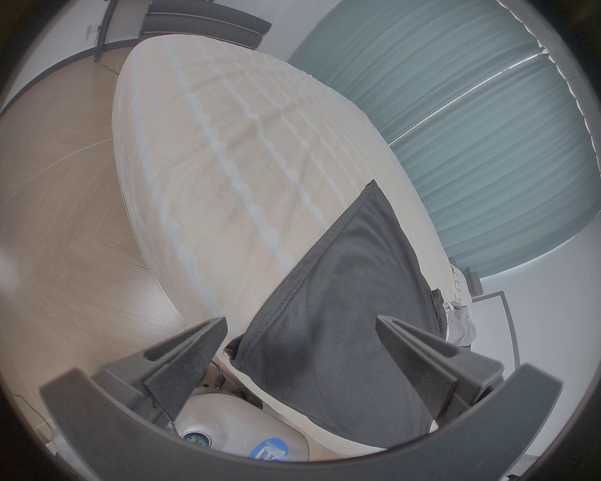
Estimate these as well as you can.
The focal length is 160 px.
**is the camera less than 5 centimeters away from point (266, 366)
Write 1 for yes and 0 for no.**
0

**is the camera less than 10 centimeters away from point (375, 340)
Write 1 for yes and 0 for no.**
0

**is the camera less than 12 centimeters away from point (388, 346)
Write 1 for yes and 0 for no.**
1

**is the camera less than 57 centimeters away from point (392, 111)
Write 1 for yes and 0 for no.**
0

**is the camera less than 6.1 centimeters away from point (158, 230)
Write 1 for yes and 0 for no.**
0

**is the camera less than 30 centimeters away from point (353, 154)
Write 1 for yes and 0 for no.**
0

